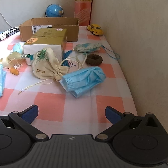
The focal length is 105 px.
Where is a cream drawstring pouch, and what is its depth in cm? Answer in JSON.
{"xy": [46, 66], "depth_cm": 21.0}
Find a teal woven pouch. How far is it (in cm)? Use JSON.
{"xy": [87, 47], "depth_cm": 28.6}
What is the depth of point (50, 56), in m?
0.19
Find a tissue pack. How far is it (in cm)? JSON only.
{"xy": [46, 42], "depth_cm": 21.9}
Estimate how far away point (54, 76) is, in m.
0.21
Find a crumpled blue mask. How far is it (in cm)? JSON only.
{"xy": [84, 79], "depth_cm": 18.2}
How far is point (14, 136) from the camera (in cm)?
5.0
